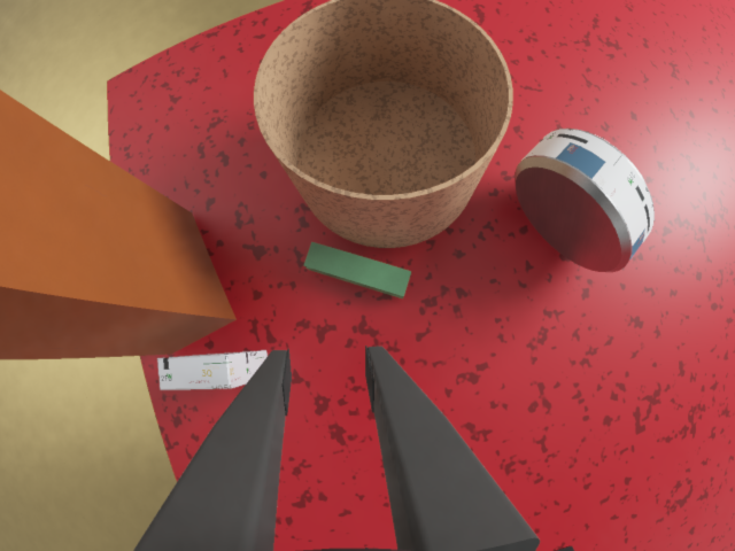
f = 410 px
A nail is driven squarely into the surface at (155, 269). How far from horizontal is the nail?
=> 0°
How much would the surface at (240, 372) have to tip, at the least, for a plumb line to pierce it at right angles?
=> 90°
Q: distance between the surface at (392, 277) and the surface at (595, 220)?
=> 11.9 cm
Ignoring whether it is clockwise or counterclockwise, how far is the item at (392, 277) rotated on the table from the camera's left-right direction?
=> 18°
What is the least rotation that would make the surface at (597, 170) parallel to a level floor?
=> 13°
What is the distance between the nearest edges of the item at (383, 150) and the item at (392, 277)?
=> 1.0 cm
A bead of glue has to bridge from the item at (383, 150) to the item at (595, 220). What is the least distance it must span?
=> 1.8 cm
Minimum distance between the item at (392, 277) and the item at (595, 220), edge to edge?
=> 8.2 cm
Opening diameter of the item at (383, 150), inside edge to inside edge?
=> 11.9 cm
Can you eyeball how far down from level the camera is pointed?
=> 81°
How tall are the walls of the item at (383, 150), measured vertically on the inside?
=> 8.7 cm
